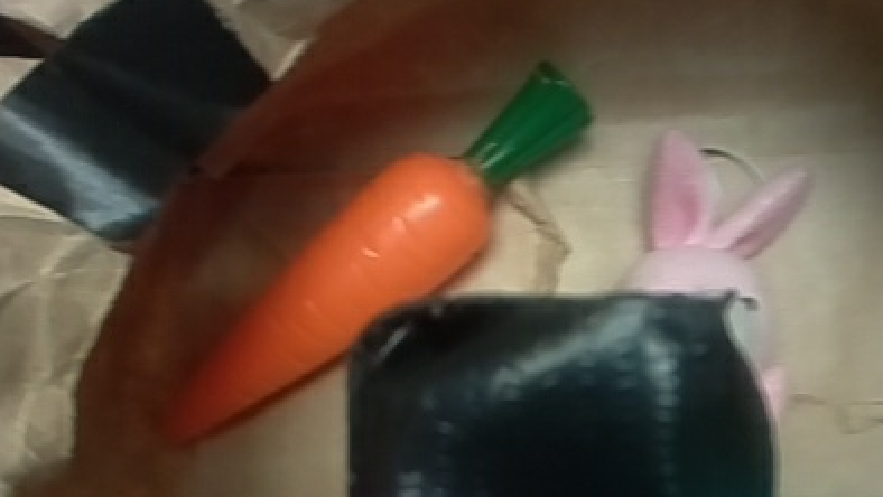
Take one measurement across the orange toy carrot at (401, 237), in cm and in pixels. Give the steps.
Physical size ≈ 13.1 cm
Edge pixels: (164, 432), (577, 95)
Size in pixels = √((577 - 164)² + (432 - 95)²) = 533 px
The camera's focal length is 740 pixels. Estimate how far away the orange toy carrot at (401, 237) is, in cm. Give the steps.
Depth = focal length × physical size / size in pixels = 740 × 13.1 / 533 = 18.2 cm
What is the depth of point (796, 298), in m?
0.186
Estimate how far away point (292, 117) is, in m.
0.188
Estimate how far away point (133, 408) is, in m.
0.184
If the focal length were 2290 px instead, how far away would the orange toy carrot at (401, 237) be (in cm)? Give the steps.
Depth = focal length × physical size / size in pixels = 2290 × 13.1 / 533 = 56.3 cm
